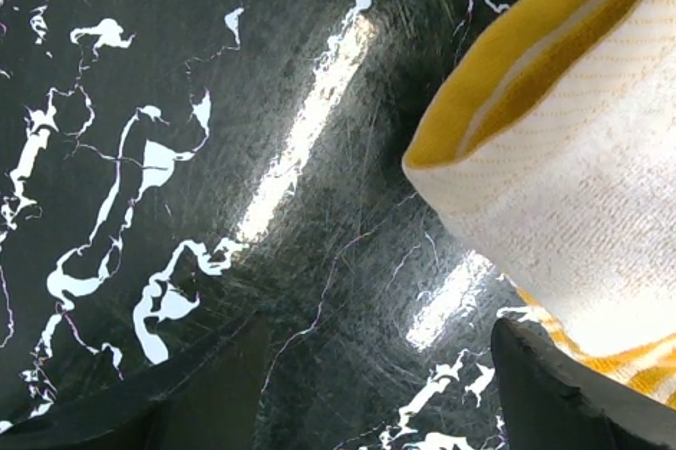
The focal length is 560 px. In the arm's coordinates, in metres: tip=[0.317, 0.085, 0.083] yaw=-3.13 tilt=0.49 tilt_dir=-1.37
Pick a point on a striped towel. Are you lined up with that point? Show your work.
Striped towel: at (635, 215)
Spot straight below the gripper: (400, 238)
Gap right in the picture ≈ 0.067 m
Gap up in the picture ≈ 0.029 m
Picture right, in the arm's axes = (cos(yaw), sin(yaw)) = (cos(-3.13), sin(-3.13)) = (-1.000, -0.012)
Picture up, in the arm's axes = (-sin(yaw), cos(yaw)) = (0.012, -1.000)
Move = gap right · picture right + gap up · picture up = 0.067 · (-1.000, -0.012) + 0.029 · (0.012, -1.000) = (-0.067, -0.030) m
Goal = tip + move = (0.317, 0.085) + (-0.067, -0.030) = (0.250, 0.055) m
Distance to move = √((-0.067)² + (-0.030)²) = 0.073 m
Lined up (within 0.02 m)? 0.073 ≥ 0.02, so no
